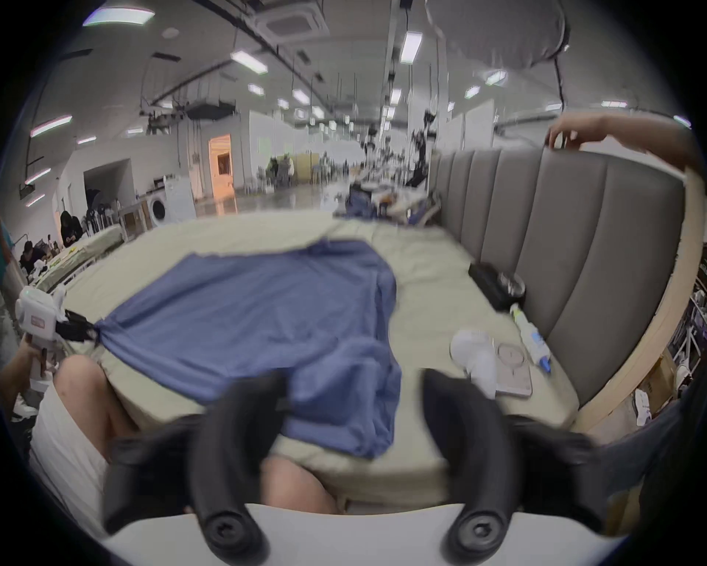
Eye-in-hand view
**Question:** Which is further off, the spot at pixel (287, 272) or the spot at pixel (309, 449)?
**Answer:** The spot at pixel (287, 272)

**Question:** Which is further off, the spot at pixel (447, 286) or the spot at pixel (278, 104)?
**Answer:** The spot at pixel (278, 104)

**Question:** Which is further off, the spot at pixel (323, 266) or the spot at pixel (483, 280)?
**Answer:** The spot at pixel (323, 266)

**Question:** Report the depth value at the spot at pixel (505, 219). Round it. Spell it out.
**Answer:** Sixteen inches

**Question:** Estimate the real-world distance between the spot at pixel (323, 266) and the spot at pixel (309, 449). Round it. Spell it out.
**Answer:** Sixteen inches

**Question:** Judging from the image, how far is the spot at pixel (483, 280) from the spot at pixel (278, 104)? Round it. Spell it out.
**Answer:** Three hundred thirty-nine inches

**Question:** Measure the straight-line distance from the spot at pixel (447, 286) to the spot at pixel (505, 219). Round it. Spell it out.
**Answer:** Nine inches

